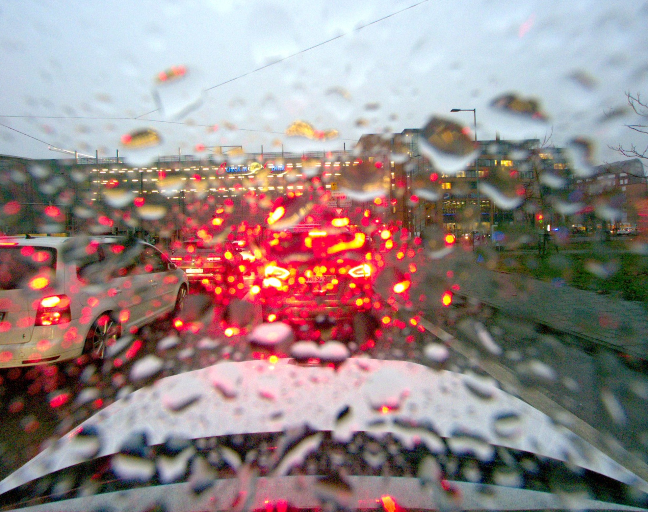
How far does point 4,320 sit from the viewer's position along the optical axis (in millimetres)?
3190

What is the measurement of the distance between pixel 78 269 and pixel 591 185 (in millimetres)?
42297

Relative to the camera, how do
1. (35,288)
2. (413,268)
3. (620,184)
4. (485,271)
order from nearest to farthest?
(35,288), (485,271), (413,268), (620,184)

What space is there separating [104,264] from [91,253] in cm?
30

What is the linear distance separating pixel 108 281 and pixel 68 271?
595mm

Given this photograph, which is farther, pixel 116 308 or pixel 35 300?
pixel 116 308

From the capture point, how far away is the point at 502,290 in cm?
835

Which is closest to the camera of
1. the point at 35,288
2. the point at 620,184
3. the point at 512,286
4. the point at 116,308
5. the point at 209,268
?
the point at 35,288

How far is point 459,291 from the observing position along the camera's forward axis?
864cm

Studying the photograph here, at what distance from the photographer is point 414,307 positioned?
24.1ft

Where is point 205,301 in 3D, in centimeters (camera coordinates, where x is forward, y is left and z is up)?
(978, 370, -137)

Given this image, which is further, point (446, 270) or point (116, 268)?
point (446, 270)

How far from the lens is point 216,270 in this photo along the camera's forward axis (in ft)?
32.5

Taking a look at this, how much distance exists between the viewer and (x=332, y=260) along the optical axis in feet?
16.0

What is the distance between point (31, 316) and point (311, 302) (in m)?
3.28

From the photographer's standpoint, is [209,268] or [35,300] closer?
[35,300]

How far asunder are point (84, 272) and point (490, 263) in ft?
47.6

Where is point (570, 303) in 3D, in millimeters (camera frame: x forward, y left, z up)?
(6519, -4756, -894)

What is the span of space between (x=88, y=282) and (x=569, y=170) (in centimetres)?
1762

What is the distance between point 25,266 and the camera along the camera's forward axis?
3403 millimetres

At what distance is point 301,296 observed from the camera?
190 inches

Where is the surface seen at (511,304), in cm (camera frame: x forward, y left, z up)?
(681, -380, -96)

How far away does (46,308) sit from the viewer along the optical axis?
3.33 meters
